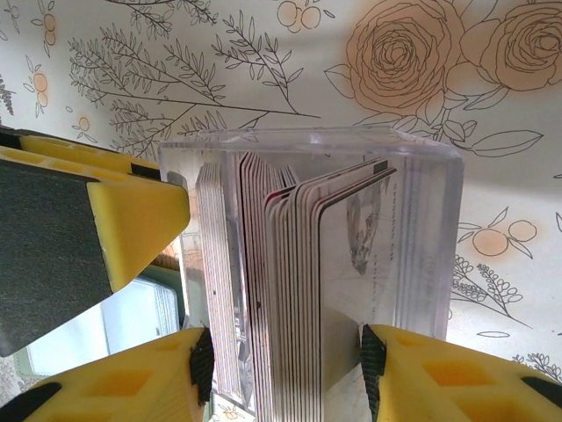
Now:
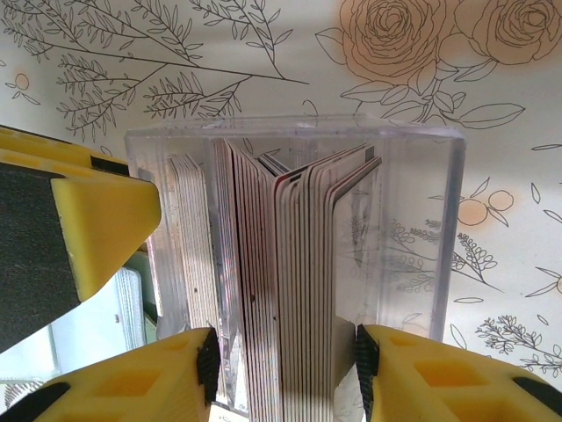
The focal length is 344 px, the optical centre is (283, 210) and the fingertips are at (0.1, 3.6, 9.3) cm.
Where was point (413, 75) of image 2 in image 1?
[420, 105]
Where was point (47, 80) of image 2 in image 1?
[103, 122]
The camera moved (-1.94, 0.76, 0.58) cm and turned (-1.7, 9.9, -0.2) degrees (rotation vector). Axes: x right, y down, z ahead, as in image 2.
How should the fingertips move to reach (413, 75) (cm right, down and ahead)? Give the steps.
In image 1: (420, 105)
Lens distortion: small
Without the rotation = (420, 105) rotated by (1.7, -9.9, 0.2) degrees = (356, 100)
Parallax in x = 356 − 413 = -57 px
Pixels from centre = 356 − 283 = 73 px
Depth = (focal length × move right − pixels from centre × move ahead) / parallax = (344 × (-1.94) − 73 × 0.58) / (-57) = (-667.36 − 42.34) / (-57) = -709.7 / (-57) = 12.5 cm
Right of the camera = (x − centre x) × depth / focal length = (413 − 283) × 12.5 / 344 = 4.7 cm
Down from the camera = (y − centre y) × depth / focal length = (75 − 210) × 12.5 / 344 = -4.9 cm
From the fingertips = (right, down, depth) − fingertips = (4.7, -4.9, 12.5) − (0.1, 3.6, 9.3) = (4.6, -8.5, 3.2) cm
Between the fingers? no
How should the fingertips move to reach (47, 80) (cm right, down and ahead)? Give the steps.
In image 1: (103, 122)
Lens distortion: small
Without the rotation = (103, 122) rotated by (1.7, -9.9, 0.2) degrees = (17, 99)
Parallax in x = 17 − 47 = -30 px
Pixels from centre = 17 − 283 = -266 px
Depth = (focal length × move right − pixels from centre × move ahead) / parallax = (344 × (-1.94) − (-266) × 0.58) / (-30) = (-667.36 − (-154.28)) / (-30) = -513.08 / (-30) = 17.1 cm
Right of the camera ≈ -11.9 cm
Down from the camera ≈ -6.6 cm
From the fingertips = (right, down, depth) − fingertips = (-11.9, -6.6, 17.1) − (0.1, 3.6, 9.3) = (-12.0, -10.2, 7.8) cm
Between the fingers? no
